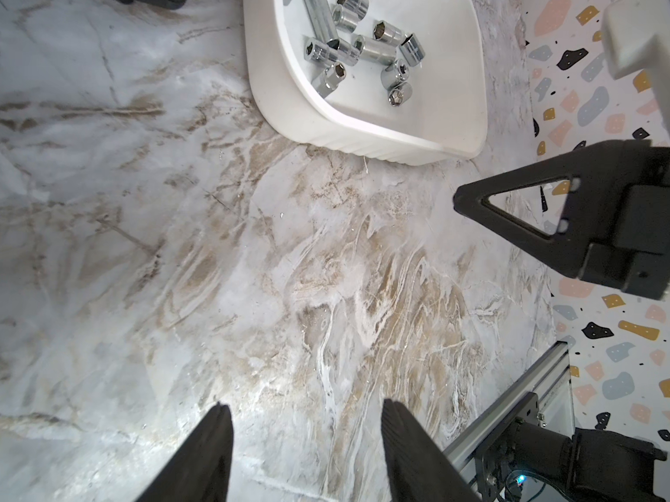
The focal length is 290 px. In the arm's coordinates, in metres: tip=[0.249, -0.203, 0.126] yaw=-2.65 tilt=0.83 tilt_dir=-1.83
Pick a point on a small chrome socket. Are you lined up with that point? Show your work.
Small chrome socket: at (332, 75)
Spot straight below the gripper: (203, 354)
Offset right in the picture ≈ 0.083 m
Offset up in the picture ≈ 0.194 m
Picture right, in the arm's axes = (cos(yaw), sin(yaw)) = (cos(-2.65), sin(-2.65)) = (-0.882, -0.472)
Picture up, in the arm's axes = (-sin(yaw), cos(yaw)) = (0.472, -0.882)
Move = offset right × picture right + offset up × picture up = 0.083 × (-0.882, -0.472) + 0.194 × (0.472, -0.882) = (0.018, -0.210) m
Target = tip + move = (0.249, -0.203) + (0.018, -0.210) = (0.267, -0.413) m
Distance to move = √(0.018² + (-0.210)²) = 0.211 m
Lined up (within 0.02 m)? 0.211 ≥ 0.02, so no
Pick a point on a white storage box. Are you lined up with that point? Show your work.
White storage box: at (436, 127)
Spot straight below the gripper: (203, 354)
Offset right in the picture ≈ 0.237 m
Offset up in the picture ≈ 0.202 m
Picture right, in the arm's axes = (cos(yaw), sin(yaw)) = (cos(-2.65), sin(-2.65)) = (-0.882, -0.472)
Picture up, in the arm's axes = (-sin(yaw), cos(yaw)) = (0.472, -0.882)
Move = offset right × picture right + offset up × picture up = 0.237 × (-0.882, -0.472) + 0.202 × (0.472, -0.882) = (-0.114, -0.290) m
Target = tip + move = (0.249, -0.203) + (-0.114, -0.290) = (0.135, -0.493) m
Distance to move = √((-0.114)² + (-0.290)²) = 0.312 m
Lined up (within 0.02 m)? 0.312 ≥ 0.02, so no
